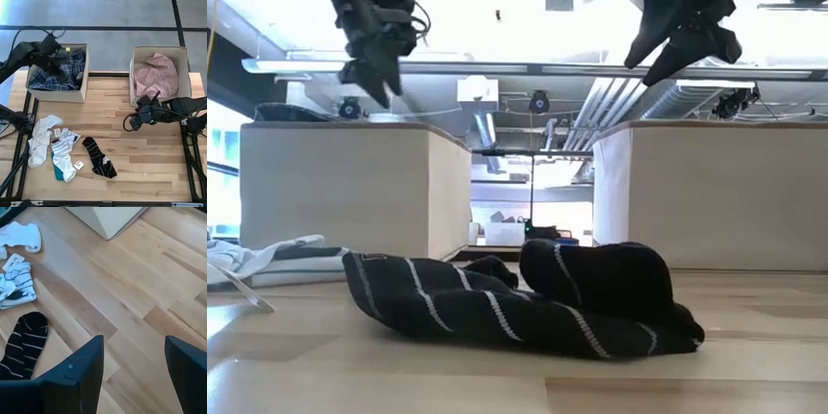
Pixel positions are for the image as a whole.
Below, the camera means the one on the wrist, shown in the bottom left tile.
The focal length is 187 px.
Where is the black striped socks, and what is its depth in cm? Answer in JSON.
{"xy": [19, 348], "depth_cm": 34.8}
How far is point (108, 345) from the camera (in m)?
0.338
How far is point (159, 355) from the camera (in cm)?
31.7
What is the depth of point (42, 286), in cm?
41.5
